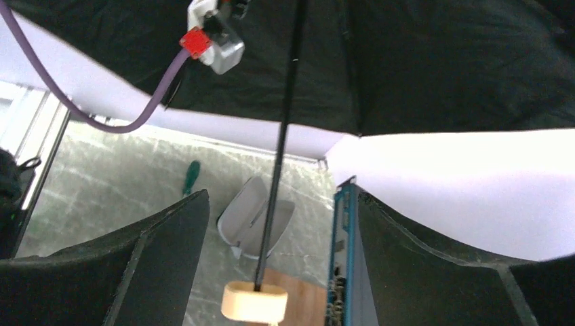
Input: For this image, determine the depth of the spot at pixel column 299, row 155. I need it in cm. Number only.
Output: 96.8
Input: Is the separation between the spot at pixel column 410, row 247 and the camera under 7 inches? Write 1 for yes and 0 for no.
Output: 1
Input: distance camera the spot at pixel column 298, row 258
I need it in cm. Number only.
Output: 71.6
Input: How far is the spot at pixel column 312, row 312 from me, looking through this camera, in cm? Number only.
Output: 64.3
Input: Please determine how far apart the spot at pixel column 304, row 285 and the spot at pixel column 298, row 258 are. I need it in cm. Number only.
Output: 6.7
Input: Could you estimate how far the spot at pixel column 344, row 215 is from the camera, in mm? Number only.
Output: 429
